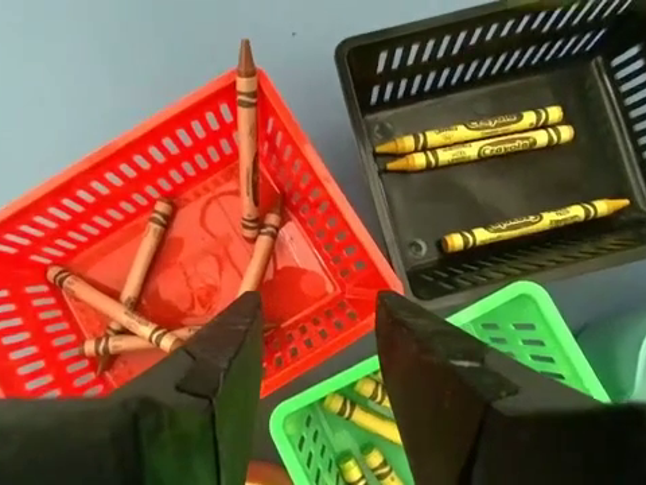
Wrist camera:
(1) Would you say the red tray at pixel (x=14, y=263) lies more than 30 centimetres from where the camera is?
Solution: No
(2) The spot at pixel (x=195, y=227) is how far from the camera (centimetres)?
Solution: 21.6 centimetres
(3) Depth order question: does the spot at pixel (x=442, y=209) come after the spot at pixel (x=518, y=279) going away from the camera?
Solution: Yes
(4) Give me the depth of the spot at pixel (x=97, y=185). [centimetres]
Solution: 18.0 centimetres
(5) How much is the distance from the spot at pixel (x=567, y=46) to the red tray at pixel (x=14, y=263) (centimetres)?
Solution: 27.8 centimetres
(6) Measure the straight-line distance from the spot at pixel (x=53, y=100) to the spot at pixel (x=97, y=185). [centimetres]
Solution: 8.3 centimetres
